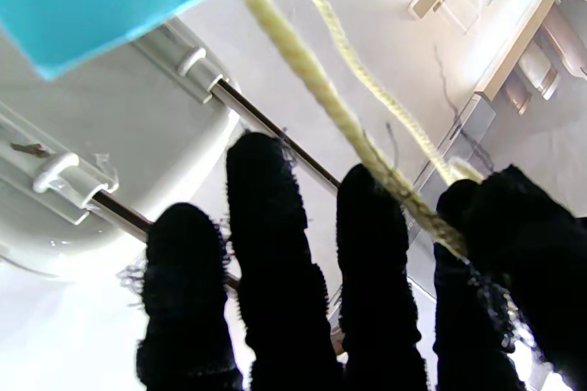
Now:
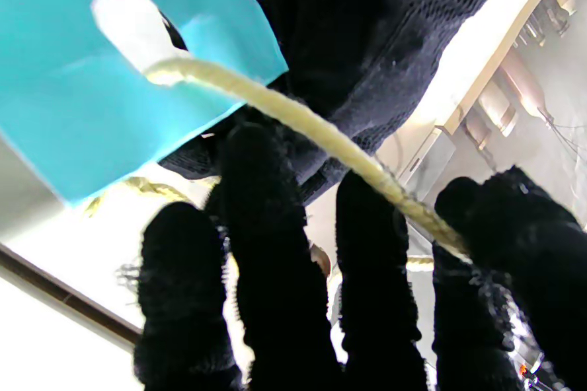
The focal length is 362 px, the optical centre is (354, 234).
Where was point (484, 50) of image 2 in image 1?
[525, 10]
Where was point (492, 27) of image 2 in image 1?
out of view
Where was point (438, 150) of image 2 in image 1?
[478, 117]
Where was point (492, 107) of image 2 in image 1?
[533, 70]
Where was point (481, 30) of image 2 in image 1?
out of view
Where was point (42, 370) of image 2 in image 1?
[134, 327]
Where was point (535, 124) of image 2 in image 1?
[577, 85]
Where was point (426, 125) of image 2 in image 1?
[465, 91]
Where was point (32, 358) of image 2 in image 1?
[125, 317]
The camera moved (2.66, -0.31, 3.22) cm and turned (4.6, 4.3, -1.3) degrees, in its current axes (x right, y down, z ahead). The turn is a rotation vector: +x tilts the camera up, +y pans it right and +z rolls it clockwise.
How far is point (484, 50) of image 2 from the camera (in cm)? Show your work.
Same point in image 1: (525, 10)
Lens distortion: small
Corrected for the turn = (525, 10) rotated by (-4.6, -4.3, 1.3) degrees = (491, 58)
Parallax in y = 58 - 50 = 8 px, too small to triangulate
Estimated depth: about 69.1 cm
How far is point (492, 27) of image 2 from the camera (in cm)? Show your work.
Same point in image 1: out of view, so can't triangulate
Estimated depth: about 69.9 cm
